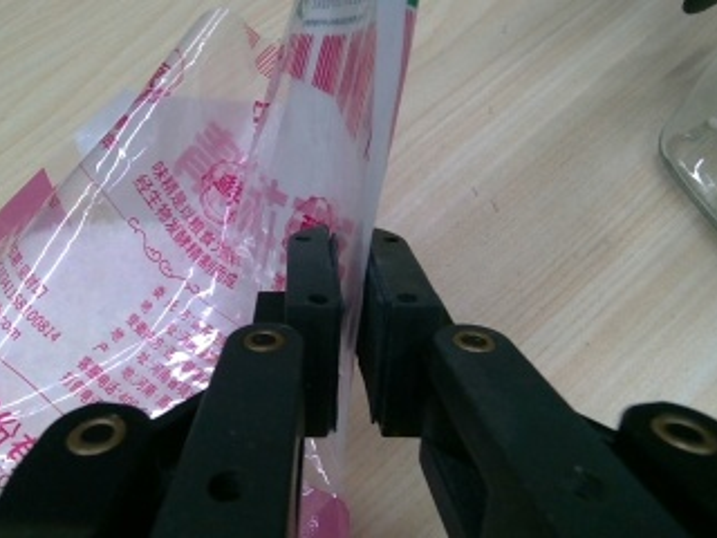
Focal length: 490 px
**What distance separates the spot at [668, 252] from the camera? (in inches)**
Roughly 6.2 in.

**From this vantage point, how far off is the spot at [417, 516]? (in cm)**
Roughly 12.8 cm.

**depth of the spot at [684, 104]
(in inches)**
Roughly 7.3 in.

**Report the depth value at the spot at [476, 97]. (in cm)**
Roughly 19.2 cm.

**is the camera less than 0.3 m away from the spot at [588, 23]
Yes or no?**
Yes.

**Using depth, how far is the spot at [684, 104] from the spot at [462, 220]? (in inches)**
Roughly 3.7 in.

